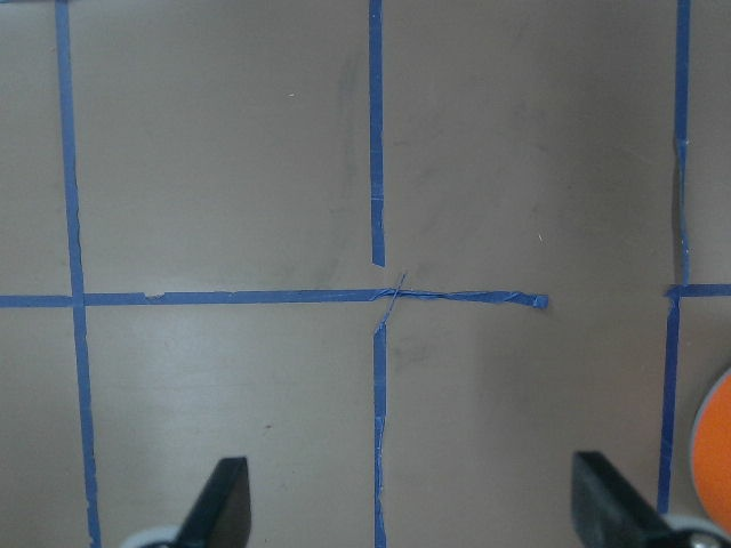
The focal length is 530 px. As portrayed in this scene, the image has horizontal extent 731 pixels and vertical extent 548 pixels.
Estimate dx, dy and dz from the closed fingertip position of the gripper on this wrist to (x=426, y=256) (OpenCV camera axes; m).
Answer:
(0.035, -0.073, 0.261)

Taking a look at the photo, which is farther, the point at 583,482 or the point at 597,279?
the point at 597,279

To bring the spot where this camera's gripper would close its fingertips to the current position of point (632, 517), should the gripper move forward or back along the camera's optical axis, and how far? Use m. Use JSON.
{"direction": "back", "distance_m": 0.048}

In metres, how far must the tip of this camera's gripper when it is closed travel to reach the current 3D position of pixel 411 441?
0.287

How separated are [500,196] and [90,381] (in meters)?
0.363

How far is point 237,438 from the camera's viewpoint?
1.431 feet

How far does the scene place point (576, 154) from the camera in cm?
41.4

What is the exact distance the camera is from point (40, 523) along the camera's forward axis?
44.4 cm

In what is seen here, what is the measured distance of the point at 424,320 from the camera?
1.399 feet

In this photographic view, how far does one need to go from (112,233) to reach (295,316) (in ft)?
0.523

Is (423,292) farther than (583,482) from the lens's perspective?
Yes

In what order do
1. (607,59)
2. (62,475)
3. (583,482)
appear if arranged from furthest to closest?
(62,475)
(607,59)
(583,482)

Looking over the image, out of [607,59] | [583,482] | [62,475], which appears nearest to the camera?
[583,482]

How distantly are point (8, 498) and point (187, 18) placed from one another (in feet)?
1.377

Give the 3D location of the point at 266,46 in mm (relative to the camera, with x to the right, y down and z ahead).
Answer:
(-77, -177, 408)

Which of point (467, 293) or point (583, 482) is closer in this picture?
point (583, 482)

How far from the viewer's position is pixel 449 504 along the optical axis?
0.440m

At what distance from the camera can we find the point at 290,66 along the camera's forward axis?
0.409 meters

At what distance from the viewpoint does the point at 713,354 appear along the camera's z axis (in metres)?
0.427

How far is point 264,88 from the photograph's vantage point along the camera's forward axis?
1.348ft

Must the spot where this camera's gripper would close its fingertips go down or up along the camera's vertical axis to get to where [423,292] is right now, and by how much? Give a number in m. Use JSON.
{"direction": "up", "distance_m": 0.044}

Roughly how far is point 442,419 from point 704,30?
1.200 feet

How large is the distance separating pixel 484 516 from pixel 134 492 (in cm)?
29.3

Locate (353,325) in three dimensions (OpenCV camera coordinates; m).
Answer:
(-0.011, 0.040, 0.427)

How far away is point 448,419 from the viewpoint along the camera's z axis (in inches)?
17.07

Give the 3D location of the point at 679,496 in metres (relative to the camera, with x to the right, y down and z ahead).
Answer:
(0.259, 0.183, 0.438)

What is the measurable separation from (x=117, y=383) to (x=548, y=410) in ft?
1.158
